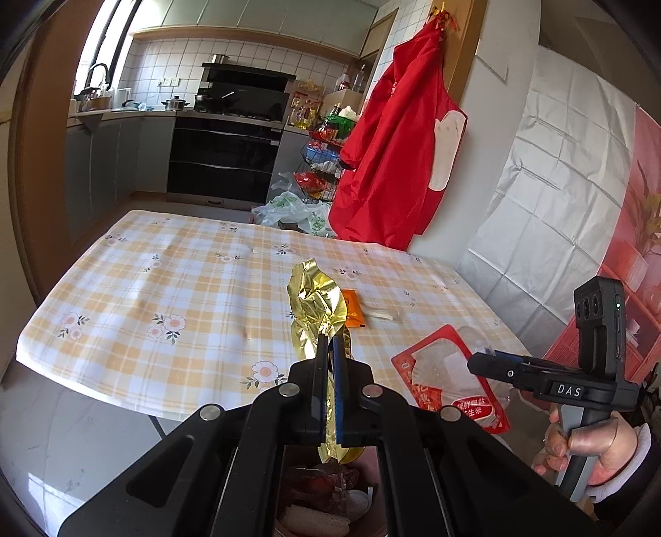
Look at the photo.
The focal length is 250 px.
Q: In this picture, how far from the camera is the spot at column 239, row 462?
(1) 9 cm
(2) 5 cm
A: 2
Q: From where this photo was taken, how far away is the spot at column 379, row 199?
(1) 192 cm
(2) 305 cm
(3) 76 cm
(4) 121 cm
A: 3
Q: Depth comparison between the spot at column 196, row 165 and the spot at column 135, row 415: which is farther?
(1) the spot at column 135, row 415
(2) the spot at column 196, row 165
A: 2
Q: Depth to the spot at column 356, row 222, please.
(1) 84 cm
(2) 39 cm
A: 1
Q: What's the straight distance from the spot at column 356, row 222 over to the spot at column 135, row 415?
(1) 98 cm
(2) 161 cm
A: 1
